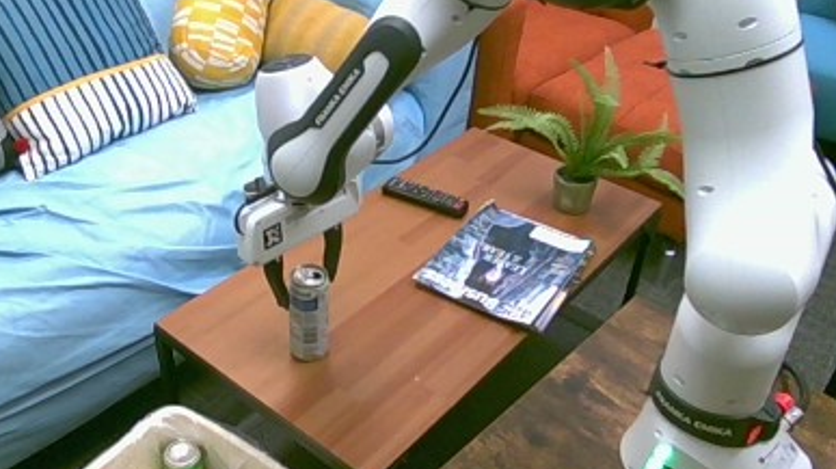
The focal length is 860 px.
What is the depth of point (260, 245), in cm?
111.1
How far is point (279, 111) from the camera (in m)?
1.043
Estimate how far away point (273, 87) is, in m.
1.034
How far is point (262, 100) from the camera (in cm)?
105.0
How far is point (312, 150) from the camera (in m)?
0.939
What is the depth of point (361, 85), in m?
0.885
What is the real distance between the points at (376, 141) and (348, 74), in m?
0.145
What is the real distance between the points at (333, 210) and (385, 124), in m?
0.196
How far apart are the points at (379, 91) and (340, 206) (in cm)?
33.1
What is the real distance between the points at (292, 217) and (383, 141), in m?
0.180
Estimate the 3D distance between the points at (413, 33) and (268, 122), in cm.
26.7
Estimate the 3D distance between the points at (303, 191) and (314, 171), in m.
0.030
